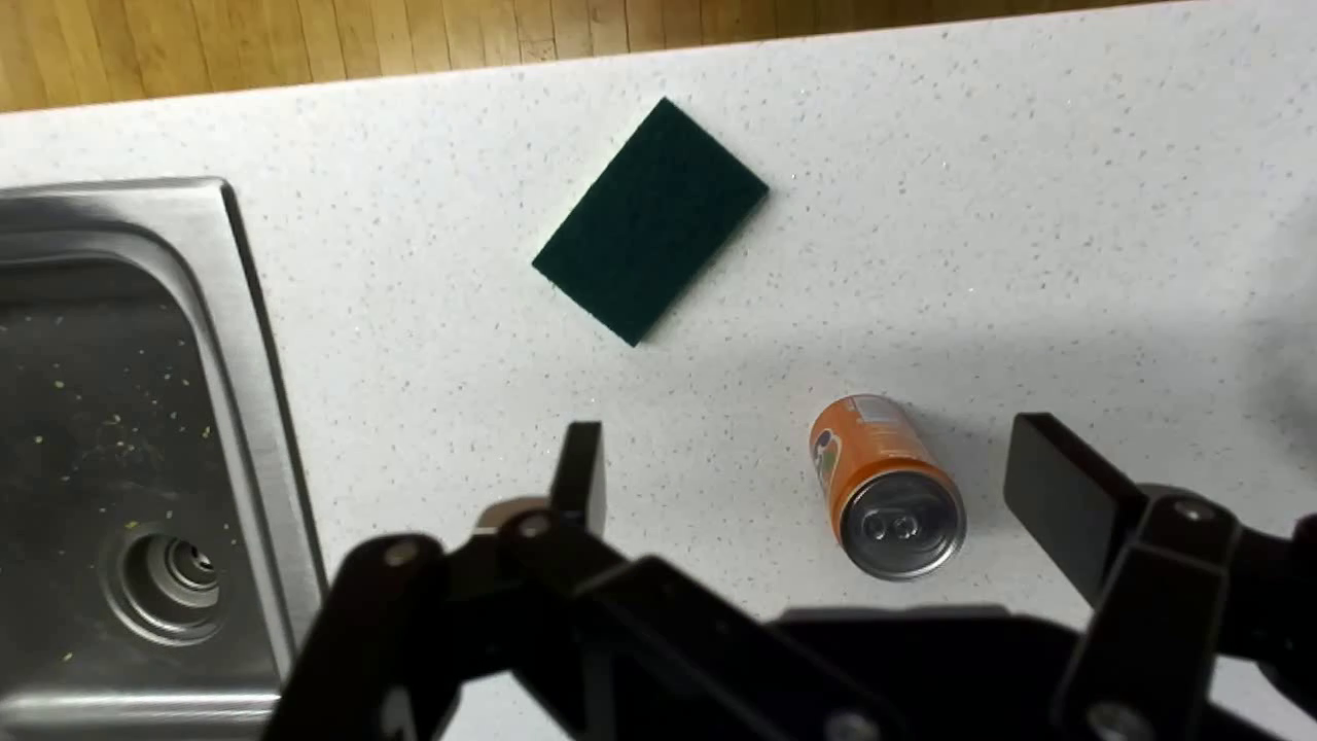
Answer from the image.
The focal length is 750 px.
Q: In the real world, how wide is the orange can (metres)?
A: 0.053
Q: Say the depth of the orange can. In metres, please.
A: 0.323
